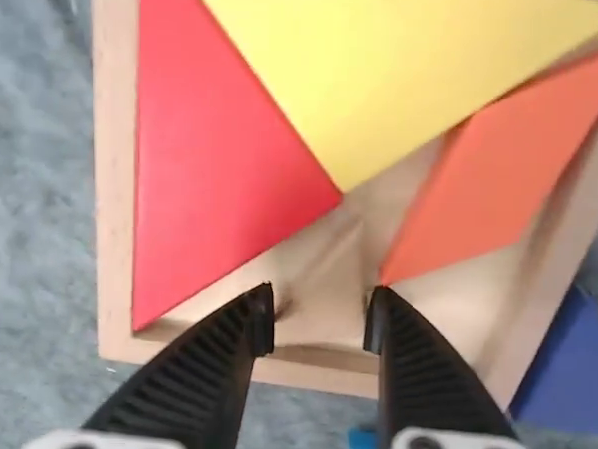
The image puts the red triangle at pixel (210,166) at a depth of 10.7 centimeters.
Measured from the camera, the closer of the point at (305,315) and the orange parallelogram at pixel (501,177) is the orange parallelogram at pixel (501,177).
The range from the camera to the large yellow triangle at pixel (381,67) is 9.6 centimeters.
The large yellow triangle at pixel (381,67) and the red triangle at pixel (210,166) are 4.4 centimeters apart.
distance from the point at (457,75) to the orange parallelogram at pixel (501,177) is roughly 2.7 centimeters
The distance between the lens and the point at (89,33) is 10.3 centimeters.
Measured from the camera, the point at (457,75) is 9.6 centimeters away.
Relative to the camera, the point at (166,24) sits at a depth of 9.4 centimeters.
